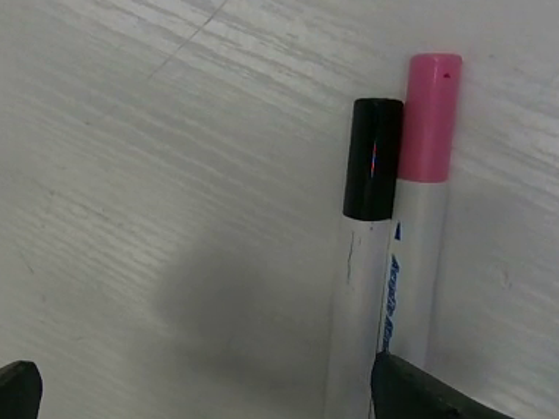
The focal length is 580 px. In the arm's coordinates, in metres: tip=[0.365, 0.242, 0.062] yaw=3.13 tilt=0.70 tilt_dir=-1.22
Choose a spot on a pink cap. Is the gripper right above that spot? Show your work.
Pink cap: pixel (435, 72)
Spot straight below the gripper: (238, 335)
Gap right in the picture ≈ 0.052 m
Gap up in the picture ≈ 0.074 m
Picture right, in the arm's axes = (cos(yaw), sin(yaw)) = (cos(3.13), sin(3.13)) = (-1.000, 0.012)
Picture up, in the arm's axes = (-sin(yaw), cos(yaw)) = (-0.012, -1.000)
Move = gap right × picture right + gap up × picture up = 0.052 × (-1.000, 0.012) + 0.074 × (-0.012, -1.000) = (-0.053, -0.073) m
Goal = tip + move = (0.365, 0.242) + (-0.053, -0.073) = (0.312, 0.169) m
Length of the move = √((-0.053)² + (-0.073)²) = 0.090 m
Lined up (within 0.02 m)? 0.090 ≥ 0.02, so no
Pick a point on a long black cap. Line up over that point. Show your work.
Long black cap: pixel (370, 175)
Spot straight below the gripper: (238, 335)
Gap right in the picture ≈ 0.037 m
Gap up in the picture ≈ 0.048 m
Picture right, in the arm's axes = (cos(yaw), sin(yaw)) = (cos(3.13), sin(3.13)) = (-1.000, 0.012)
Picture up, in the arm's axes = (-sin(yaw), cos(yaw)) = (-0.012, -1.000)
Move = gap right × picture right + gap up × picture up = 0.037 × (-1.000, 0.012) + 0.048 × (-0.012, -1.000) = (-0.038, -0.048) m
Goal = tip + move = (0.365, 0.242) + (-0.038, -0.048) = (0.327, 0.194) m
Length of the move = √((-0.038)² + (-0.048)²) = 0.061 m
Lined up to begin with (within 0.02 m)? 0.061 ≥ 0.02, so no
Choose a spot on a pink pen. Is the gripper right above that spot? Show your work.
Pink pen: pixel (418, 214)
Spot straight below the gripper: (238, 335)
Gap right in the picture ≈ 0.051 m
Gap up in the picture ≈ 0.039 m
Picture right, in the arm's axes = (cos(yaw), sin(yaw)) = (cos(3.13), sin(3.13)) = (-1.000, 0.012)
Picture up, in the arm's axes = (-sin(yaw), cos(yaw)) = (-0.012, -1.000)
Move = gap right × picture right + gap up × picture up = 0.051 × (-1.000, 0.012) + 0.039 × (-0.012, -1.000) = (-0.051, -0.038) m
Goal = tip + move = (0.365, 0.242) + (-0.051, -0.038) = (0.314, 0.204) m
Length of the move = √((-0.051)² + (-0.038)²) = 0.064 m
Lined up (within 0.02 m)? 0.064 ≥ 0.02, so no
